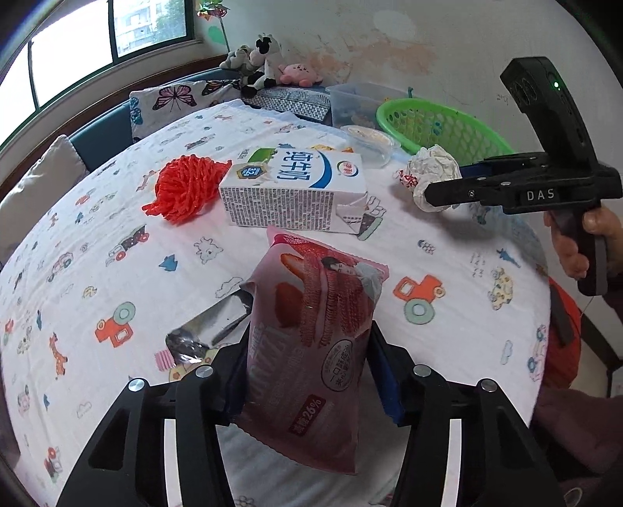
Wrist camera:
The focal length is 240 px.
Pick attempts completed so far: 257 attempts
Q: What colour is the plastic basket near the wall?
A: The basket is green.
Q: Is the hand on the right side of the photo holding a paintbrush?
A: No, it is holding a black gripper device.
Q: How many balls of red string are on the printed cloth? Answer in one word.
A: One
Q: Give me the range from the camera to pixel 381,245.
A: around 18.2 centimeters
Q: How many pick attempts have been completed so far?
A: So far, 257 pick attempts have been completed.
